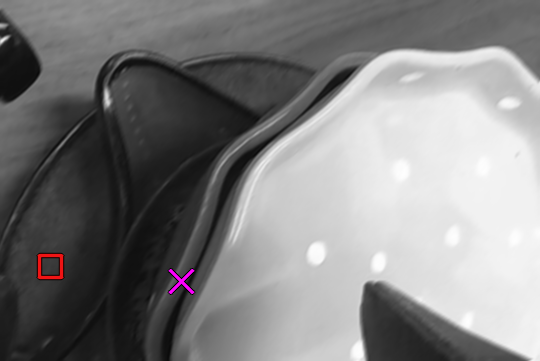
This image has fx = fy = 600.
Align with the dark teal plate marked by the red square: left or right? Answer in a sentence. That's left.
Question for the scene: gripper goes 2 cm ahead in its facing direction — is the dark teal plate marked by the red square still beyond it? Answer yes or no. yes
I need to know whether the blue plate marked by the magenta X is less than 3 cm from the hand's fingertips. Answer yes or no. yes
